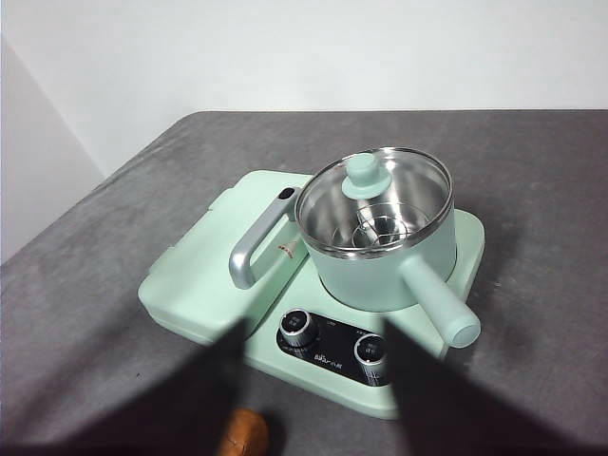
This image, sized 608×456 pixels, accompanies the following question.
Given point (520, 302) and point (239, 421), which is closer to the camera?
point (239, 421)

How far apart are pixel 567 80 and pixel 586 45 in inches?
2.24

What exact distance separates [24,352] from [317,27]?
718 millimetres

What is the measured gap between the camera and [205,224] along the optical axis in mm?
570

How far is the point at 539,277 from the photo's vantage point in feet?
1.539

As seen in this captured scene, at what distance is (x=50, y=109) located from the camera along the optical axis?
139.1 cm

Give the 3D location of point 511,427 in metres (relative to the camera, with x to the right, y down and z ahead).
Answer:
(0.032, 0.033, 0.069)

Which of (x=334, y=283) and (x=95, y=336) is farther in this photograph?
(x=95, y=336)

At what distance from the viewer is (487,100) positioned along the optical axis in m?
0.735

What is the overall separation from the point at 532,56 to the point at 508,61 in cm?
3.4

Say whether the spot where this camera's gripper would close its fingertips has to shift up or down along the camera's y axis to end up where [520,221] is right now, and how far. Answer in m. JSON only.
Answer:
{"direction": "up", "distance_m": 0.036}

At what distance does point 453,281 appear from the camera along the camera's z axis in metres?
0.430

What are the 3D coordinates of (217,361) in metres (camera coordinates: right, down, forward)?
(-0.021, 0.029, 0.093)

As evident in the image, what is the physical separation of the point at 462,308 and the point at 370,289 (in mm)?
96

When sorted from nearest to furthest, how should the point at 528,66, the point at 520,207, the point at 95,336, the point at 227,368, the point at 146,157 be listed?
the point at 227,368 < the point at 520,207 < the point at 95,336 < the point at 528,66 < the point at 146,157

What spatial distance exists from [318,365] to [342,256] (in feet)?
0.354

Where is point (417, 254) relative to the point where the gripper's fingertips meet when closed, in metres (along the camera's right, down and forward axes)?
(0.093, -0.005, 0.256)

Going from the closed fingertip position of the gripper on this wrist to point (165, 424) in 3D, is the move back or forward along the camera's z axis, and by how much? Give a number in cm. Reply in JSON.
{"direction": "back", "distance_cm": 5.2}

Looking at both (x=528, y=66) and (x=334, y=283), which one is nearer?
(x=334, y=283)

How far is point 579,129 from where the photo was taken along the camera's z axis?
2.072 feet

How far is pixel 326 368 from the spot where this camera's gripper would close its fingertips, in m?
0.297

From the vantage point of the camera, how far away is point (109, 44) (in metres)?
1.089

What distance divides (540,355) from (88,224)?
782 millimetres

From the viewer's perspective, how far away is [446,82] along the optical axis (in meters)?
0.748

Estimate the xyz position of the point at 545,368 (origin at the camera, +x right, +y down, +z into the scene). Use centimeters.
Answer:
(21.6, 13.1, 39.8)

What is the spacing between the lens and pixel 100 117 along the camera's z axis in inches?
54.01

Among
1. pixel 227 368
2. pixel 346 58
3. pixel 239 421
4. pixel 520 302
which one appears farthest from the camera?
pixel 346 58
